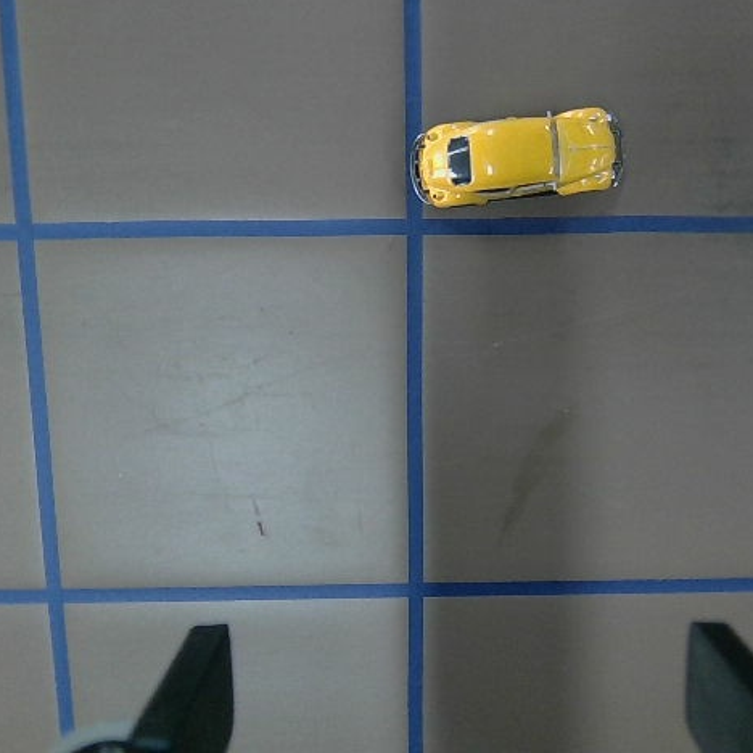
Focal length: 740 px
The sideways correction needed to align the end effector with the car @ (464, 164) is 0.020 metres right.
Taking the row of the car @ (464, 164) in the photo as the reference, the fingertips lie below it.
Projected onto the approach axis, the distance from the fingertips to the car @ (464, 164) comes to 0.278 metres.
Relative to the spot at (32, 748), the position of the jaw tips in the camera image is higher.
